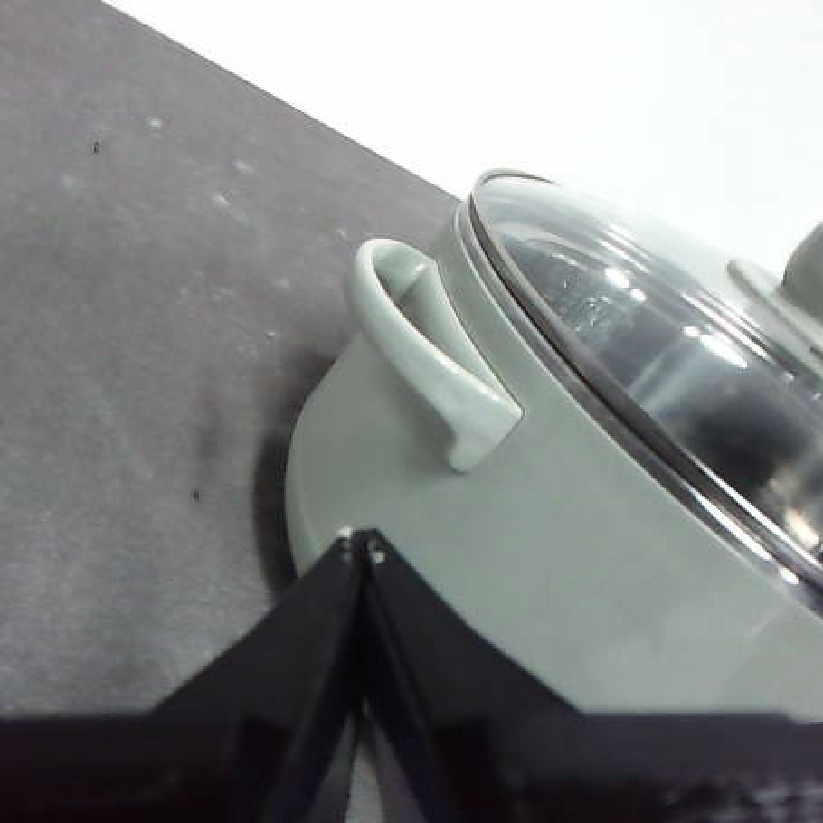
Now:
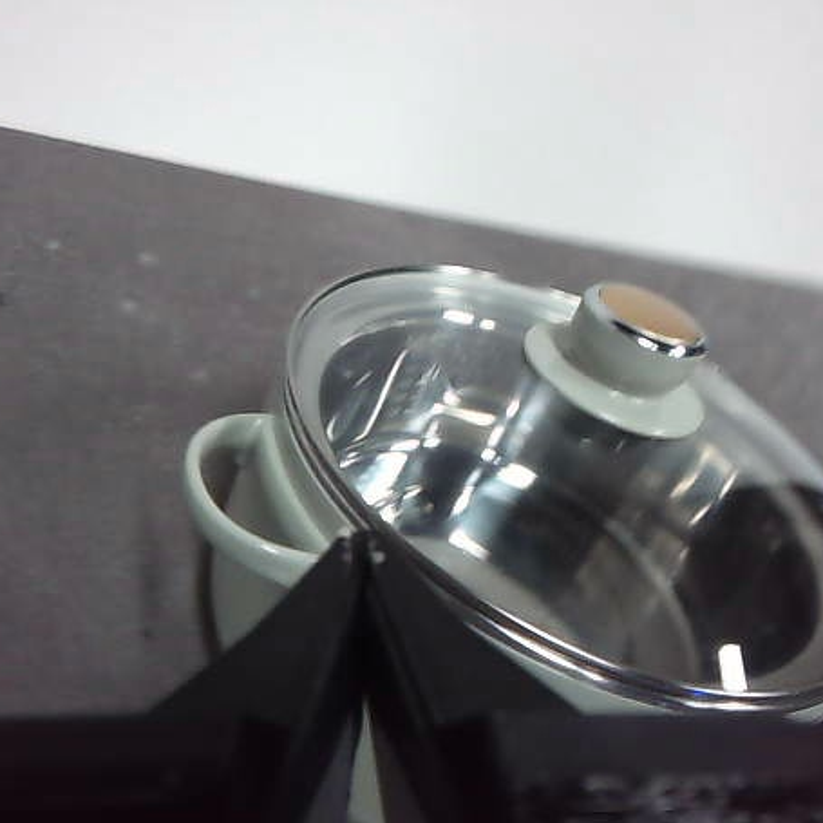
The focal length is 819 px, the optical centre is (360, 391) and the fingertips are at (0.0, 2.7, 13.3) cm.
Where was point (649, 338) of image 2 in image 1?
out of view
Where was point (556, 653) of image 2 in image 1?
[757, 540]
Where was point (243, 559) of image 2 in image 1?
[404, 365]
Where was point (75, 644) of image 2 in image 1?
[119, 479]
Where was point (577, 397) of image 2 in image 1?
[799, 325]
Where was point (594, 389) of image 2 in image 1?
[810, 325]
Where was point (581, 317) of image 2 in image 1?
[815, 242]
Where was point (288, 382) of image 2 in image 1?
[471, 216]
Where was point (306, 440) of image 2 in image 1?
[493, 273]
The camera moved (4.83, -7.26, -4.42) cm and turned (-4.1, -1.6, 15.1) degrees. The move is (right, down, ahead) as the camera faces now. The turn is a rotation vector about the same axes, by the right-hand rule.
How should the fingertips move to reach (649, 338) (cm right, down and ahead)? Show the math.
In image 1: out of view, so can't triangulate
Depth by eye ≈ 27.2 cm
Right of the camera = (x - centre x) × depth / focal length = (649 - 360) × 27.2 / 819 = 9.6 cm
Down from the camera = (y - centre y) × depth / focal length = (338 - 391) × 27.2 / 819 = -1.8 cm
Offset = (right, down, depth) - fingertips = (9.6, -1.8, 27.2) - (0.0, 2.7, 13.3) = (9.6, -4.5, 13.9) cm
If I closed now, would that point be between the fingertips? no
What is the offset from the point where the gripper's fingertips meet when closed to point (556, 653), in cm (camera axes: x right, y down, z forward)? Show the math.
In image 1: (757, 540)
Lens distortion: small
With the camera's turn undone = (757, 540) rotated by (4.1, 1.6, -15.1) degrees = (801, 371)
Parallax in y = 371 - 653 = -282 px
Pixels from centre = 371 - 391 = -20 px
Depth = (focal length × move down - pixels from centre × move ahead) / parallax = (819 × (-7.26) - (-20) × (-4.42)) / (-282) = (-5945.94 - 88.4) / (-282) = -6034.34 / (-282) = 21.4 cm
Right of the camera = (x - centre x) × depth / focal length = (556 - 360) × 21.4 / 819 = 5.1 cm
Down from the camera = (y - centre y) × depth / focal length = (653 - 391) × 21.4 / 819 = 6.8 cm
Offset = (right, down, depth) - fingertips = (5.1, 6.8, 21.4) - (0.0, 2.7, 13.3) = (5.1, 4.1, 8.1) cm
If I closed now, would that point be between the fingertips? no
